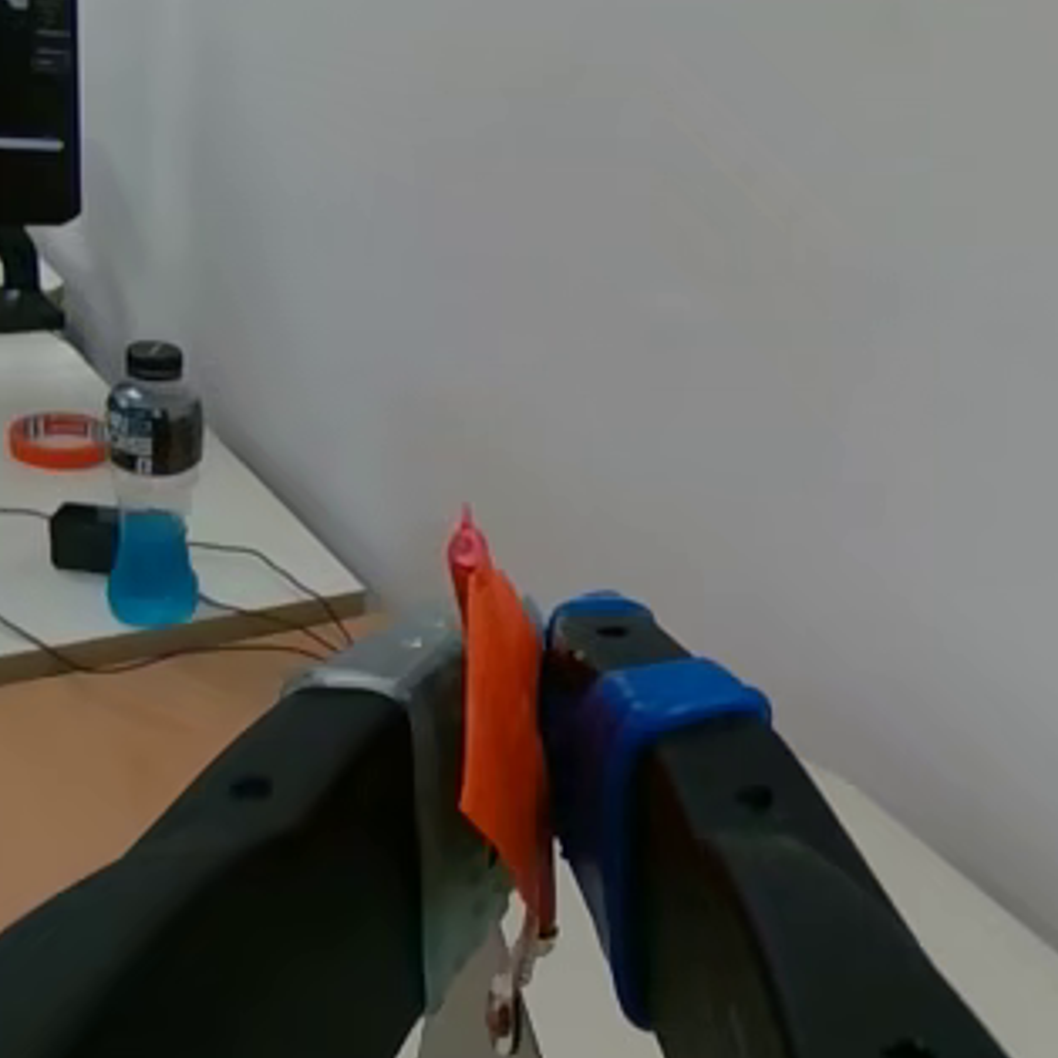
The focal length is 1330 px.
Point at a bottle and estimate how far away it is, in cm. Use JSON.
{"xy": [153, 412], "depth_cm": 94.5}
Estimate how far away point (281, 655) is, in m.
1.046
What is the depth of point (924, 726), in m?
0.715
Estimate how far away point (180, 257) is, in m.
1.344
